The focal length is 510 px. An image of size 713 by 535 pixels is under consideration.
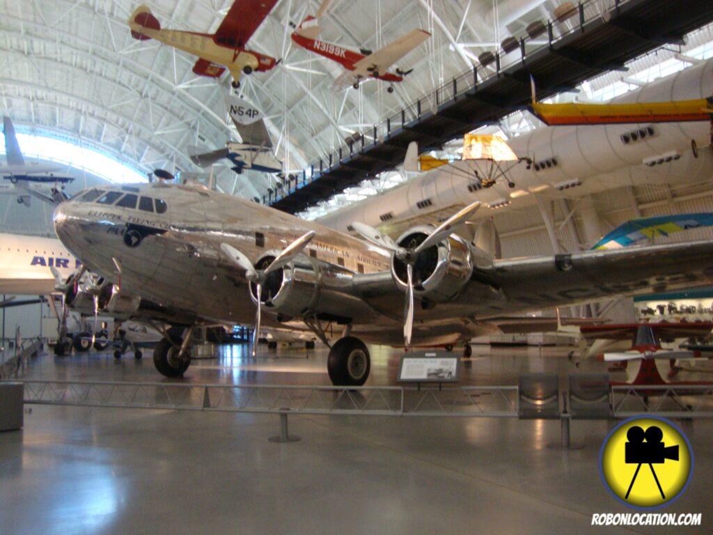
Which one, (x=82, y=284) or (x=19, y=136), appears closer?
(x=82, y=284)

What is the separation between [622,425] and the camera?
334 cm

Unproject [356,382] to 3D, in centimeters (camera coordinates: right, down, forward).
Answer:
(-1, 232, 1025)

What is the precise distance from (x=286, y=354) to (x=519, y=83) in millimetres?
18073

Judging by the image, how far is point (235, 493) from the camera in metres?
4.29

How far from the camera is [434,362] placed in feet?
21.0

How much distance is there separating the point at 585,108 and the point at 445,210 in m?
12.1

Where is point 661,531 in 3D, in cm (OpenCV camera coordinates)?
(204, 177, 342)

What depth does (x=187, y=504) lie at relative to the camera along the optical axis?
13.3 feet

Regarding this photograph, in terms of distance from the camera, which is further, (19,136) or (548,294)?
(19,136)

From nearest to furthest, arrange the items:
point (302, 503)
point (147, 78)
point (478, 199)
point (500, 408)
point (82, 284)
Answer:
point (302, 503)
point (500, 408)
point (82, 284)
point (478, 199)
point (147, 78)

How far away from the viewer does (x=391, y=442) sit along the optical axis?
6.23m

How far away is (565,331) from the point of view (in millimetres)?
14930

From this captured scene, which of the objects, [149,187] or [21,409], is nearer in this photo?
[21,409]

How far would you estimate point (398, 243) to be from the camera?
899 cm

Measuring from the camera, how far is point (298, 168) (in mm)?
37094

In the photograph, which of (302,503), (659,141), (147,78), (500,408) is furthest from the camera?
(147,78)

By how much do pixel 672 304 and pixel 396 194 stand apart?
15.6 meters

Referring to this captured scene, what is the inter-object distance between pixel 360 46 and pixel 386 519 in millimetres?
28086

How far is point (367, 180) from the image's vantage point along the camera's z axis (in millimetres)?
32938

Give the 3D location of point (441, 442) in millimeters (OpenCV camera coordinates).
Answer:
(1035, 2116, 6188)

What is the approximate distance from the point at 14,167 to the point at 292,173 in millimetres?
20621

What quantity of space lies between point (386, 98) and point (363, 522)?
104 ft
